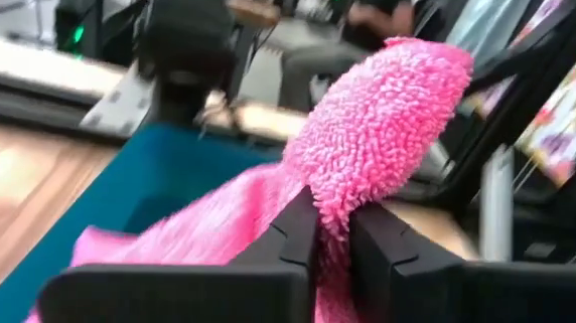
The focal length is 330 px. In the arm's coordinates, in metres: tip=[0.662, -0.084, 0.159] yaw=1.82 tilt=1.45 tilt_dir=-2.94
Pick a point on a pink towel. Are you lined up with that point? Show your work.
Pink towel: at (333, 213)
Spot straight below the gripper: (333, 201)
Offset right in the image ~ -0.007 m
Offset up in the image ~ -0.023 m
Image right, in the arm's axes = (cos(yaw), sin(yaw)) = (cos(1.82), sin(1.82)) = (-0.247, 0.969)
Image up, in the arm's axes = (-sin(yaw), cos(yaw)) = (-0.969, -0.247)
Move = offset right * image right + offset up * image up = -0.007 * (-0.247, 0.969) + (-0.023) * (-0.969, -0.247) = (0.024, -0.001) m
New position = tip + move = (0.662, -0.084) + (0.024, -0.001) = (0.686, -0.085) m
Distance to move = sqrt(0.024**2 + (-0.001)**2) = 0.024 m
Lined up (within 0.02 m)? 0.024 >= 0.02, so no
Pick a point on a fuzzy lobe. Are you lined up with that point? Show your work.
Fuzzy lobe: at (392, 123)
Spot straight below the gripper: (333, 201)
Offset right in the image ~ 0.005 m
Offset up in the image ~ -0.005 m, ignoring height (the point only appears above the landing spot because of the viewpoint)
Image right, in the arm's axes = (cos(yaw), sin(yaw)) = (cos(1.82), sin(1.82)) = (-0.247, 0.969)
Image up, in the arm's axes = (-sin(yaw), cos(yaw)) = (-0.969, -0.247)
Move = offset right * image right + offset up * image up = 0.005 * (-0.247, 0.969) + (-0.005) * (-0.969, -0.247) = (0.004, 0.006) m
New position = tip + move = (0.662, -0.084) + (0.004, 0.006) = (0.666, -0.078) m
Distance to move = sqrt(0.004**2 + 0.006**2) = 0.007 m
Lined up (within 0.02 m)? 0.007 < 0.02, so yes
